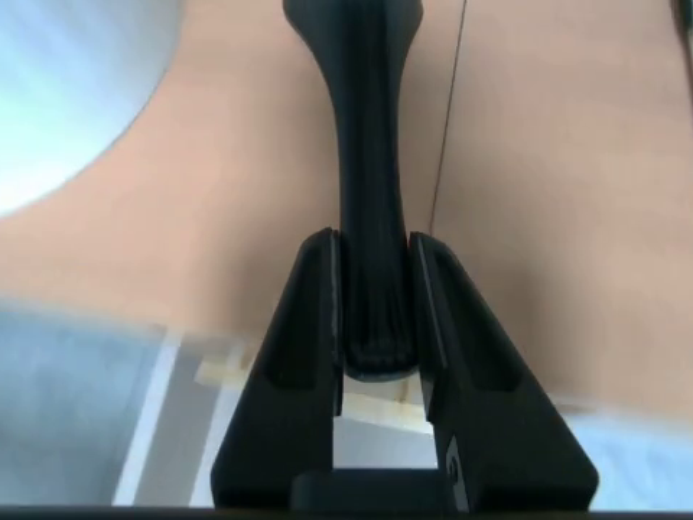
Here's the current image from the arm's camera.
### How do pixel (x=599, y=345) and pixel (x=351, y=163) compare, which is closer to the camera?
pixel (x=351, y=163)

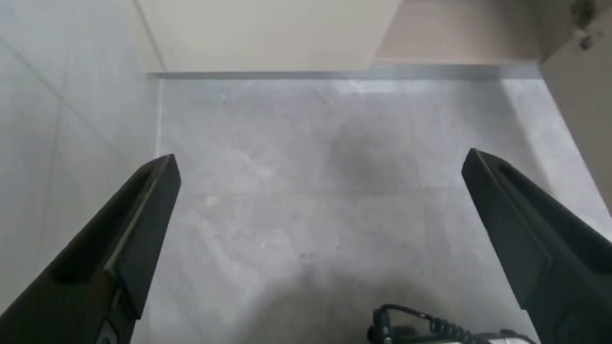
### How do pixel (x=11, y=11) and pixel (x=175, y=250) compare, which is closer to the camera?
pixel (x=11, y=11)

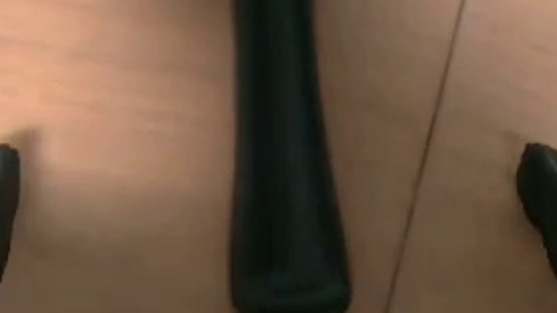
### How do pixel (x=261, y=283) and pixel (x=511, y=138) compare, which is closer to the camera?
pixel (x=261, y=283)

